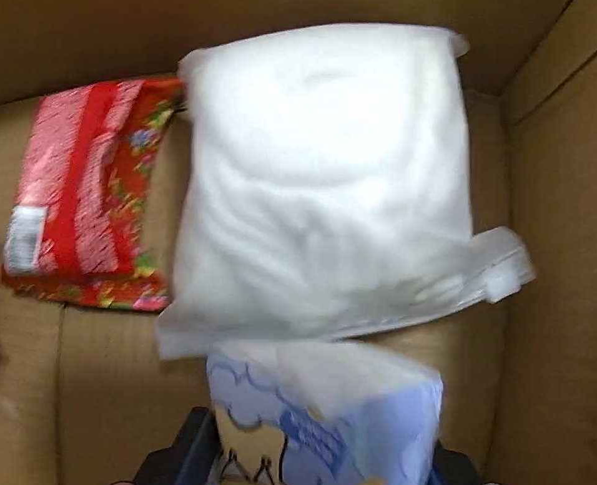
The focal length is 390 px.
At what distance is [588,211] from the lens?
9.6 centimetres

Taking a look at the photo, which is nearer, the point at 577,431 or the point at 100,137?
the point at 577,431

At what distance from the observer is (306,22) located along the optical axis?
140 millimetres

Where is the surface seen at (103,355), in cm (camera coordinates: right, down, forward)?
(-7.6, 4.0, 13.0)

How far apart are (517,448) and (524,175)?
0.105 meters

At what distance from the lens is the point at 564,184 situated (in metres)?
0.109

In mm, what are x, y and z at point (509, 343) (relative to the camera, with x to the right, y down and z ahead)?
(83, 36, 130)

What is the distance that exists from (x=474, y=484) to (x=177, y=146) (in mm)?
149

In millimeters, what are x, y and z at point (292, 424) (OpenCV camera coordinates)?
(-1, 39, 76)

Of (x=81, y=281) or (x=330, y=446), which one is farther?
(x=81, y=281)

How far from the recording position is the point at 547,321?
0.367ft

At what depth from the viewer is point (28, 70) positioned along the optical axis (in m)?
0.155

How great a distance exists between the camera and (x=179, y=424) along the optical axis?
0.125 m

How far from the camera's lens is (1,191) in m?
0.147

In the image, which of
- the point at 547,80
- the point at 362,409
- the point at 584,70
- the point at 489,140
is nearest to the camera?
the point at 362,409

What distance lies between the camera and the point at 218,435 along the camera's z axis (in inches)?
3.63

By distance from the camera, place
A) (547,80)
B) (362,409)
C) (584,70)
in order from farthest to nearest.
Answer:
(547,80)
(584,70)
(362,409)

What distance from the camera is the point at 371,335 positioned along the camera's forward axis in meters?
0.129

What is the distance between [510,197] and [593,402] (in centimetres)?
8.7

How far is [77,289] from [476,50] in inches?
7.29

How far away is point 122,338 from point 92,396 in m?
0.028

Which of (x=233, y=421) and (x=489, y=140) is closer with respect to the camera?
(x=233, y=421)

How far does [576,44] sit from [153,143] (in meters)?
0.161
